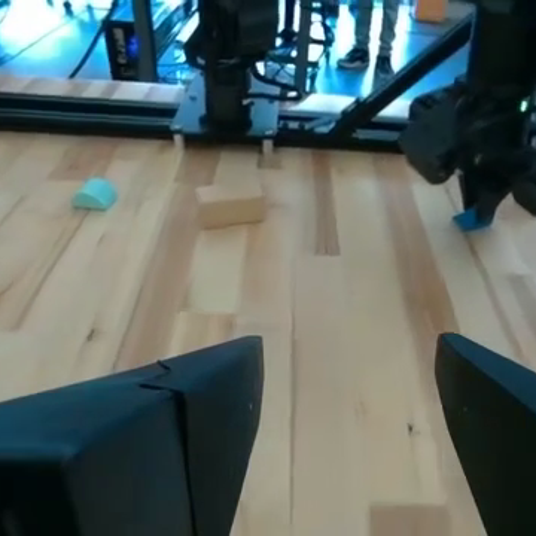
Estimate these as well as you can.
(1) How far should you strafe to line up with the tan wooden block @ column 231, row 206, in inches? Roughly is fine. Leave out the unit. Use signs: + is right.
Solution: -3
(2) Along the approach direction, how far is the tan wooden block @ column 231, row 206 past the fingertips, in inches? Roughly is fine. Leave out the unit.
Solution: 14
